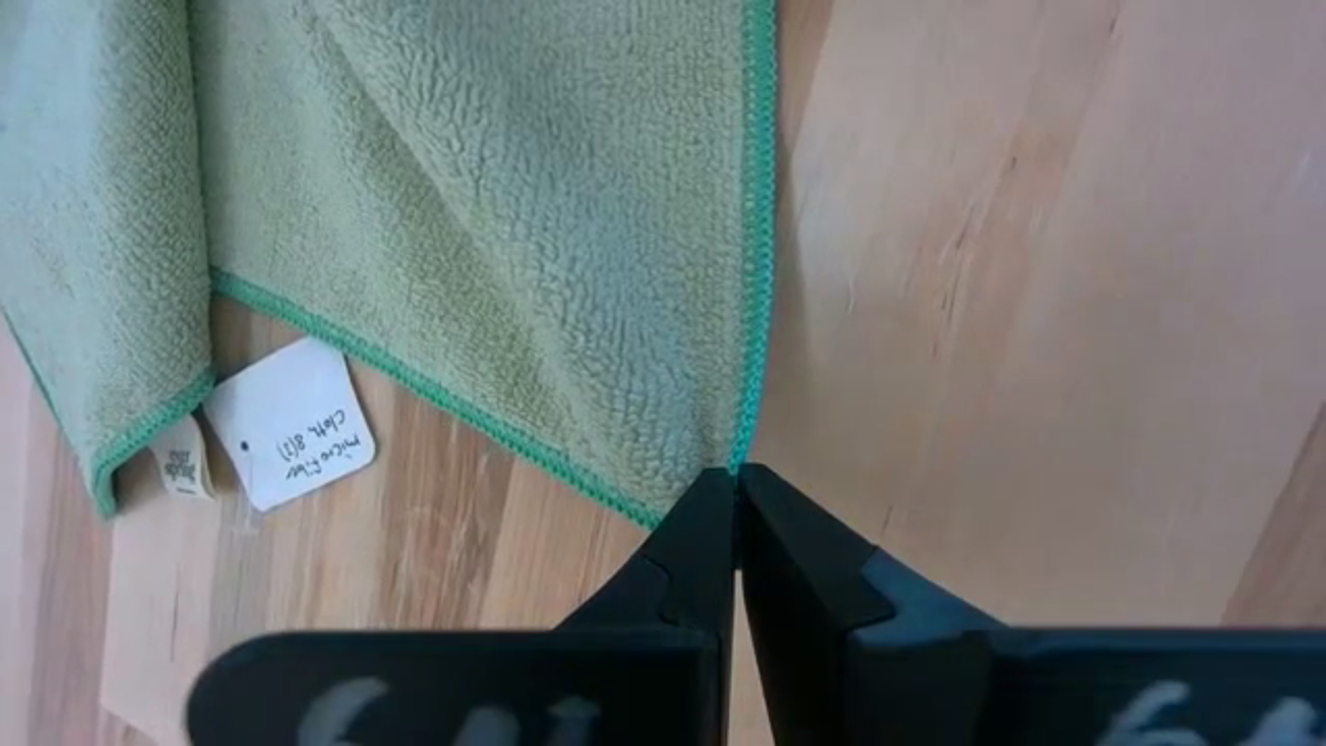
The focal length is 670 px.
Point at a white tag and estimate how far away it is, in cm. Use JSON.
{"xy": [282, 411], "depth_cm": 17.5}
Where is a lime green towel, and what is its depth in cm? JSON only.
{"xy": [458, 177], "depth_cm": 12.7}
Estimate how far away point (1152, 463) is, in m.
0.108
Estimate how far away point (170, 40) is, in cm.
16.2
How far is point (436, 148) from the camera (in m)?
0.128
